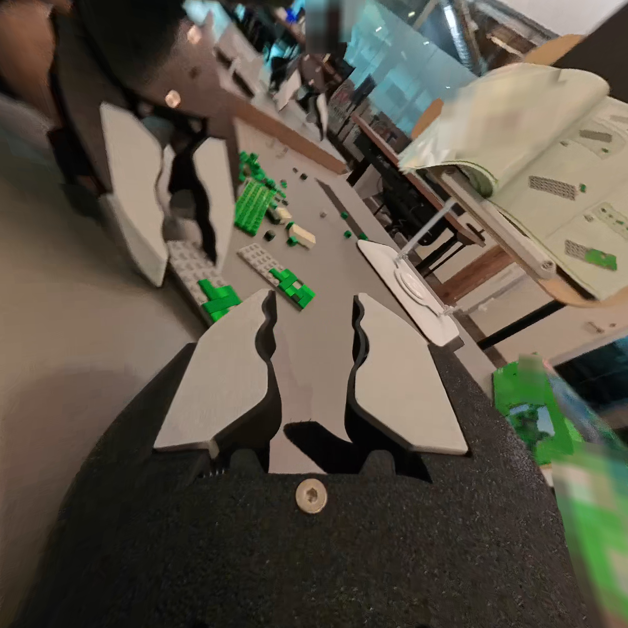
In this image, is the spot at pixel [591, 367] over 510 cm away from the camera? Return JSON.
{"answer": false}

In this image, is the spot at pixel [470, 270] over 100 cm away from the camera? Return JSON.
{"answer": true}

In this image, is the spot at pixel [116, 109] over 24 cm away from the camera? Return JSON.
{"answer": false}

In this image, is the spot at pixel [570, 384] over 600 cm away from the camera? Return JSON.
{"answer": false}

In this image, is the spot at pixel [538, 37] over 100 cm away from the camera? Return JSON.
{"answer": true}

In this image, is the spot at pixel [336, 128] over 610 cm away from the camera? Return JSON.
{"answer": false}

